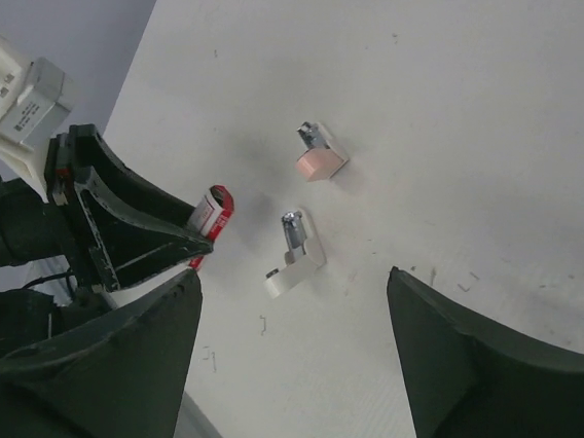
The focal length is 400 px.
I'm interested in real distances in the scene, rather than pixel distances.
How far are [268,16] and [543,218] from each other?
14.75 inches

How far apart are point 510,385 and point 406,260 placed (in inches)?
9.79

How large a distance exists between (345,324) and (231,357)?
137 mm

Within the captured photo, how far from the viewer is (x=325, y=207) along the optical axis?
365mm

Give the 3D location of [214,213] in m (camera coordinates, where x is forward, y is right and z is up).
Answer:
(0.326, -0.063, 0.004)

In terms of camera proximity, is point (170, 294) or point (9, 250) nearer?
point (170, 294)

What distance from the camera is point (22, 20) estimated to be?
62.7 centimetres

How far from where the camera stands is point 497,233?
0.270 metres

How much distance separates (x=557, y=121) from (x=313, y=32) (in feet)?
0.846

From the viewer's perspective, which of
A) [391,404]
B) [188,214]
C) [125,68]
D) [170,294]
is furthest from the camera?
[125,68]

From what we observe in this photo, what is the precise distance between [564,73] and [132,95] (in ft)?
1.943

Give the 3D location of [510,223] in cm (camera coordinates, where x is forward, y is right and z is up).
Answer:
(26.7, 14.8, -0.3)

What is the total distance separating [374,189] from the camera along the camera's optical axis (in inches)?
13.29

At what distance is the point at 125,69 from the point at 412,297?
78.5 centimetres

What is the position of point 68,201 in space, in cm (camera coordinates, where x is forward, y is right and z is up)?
(25.4, -14.2, 1.1)

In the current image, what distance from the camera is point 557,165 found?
257 millimetres

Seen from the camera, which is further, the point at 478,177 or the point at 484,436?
the point at 478,177

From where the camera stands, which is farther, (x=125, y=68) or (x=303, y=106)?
(x=125, y=68)

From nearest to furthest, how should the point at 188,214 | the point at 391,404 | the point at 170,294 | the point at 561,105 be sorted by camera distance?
the point at 170,294, the point at 561,105, the point at 391,404, the point at 188,214

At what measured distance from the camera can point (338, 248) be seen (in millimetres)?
347

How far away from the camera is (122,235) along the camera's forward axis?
28.7cm

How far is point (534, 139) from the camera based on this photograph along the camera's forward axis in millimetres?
269

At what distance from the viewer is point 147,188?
324 millimetres
